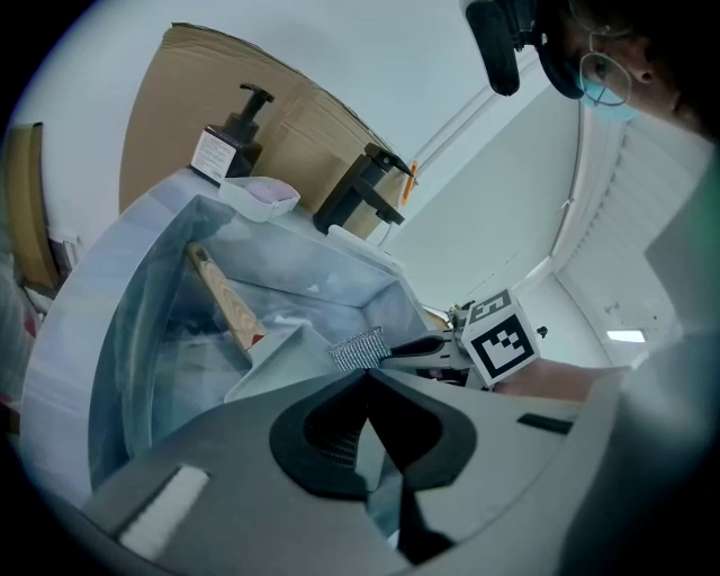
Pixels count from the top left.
Where in the image can you see the small dish? Answer: (260,197)
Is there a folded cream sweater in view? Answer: nope
What is the distance between the point at (249,312) and the point at (209,330), measured point to point? No need to be exact. Answer: 7 cm
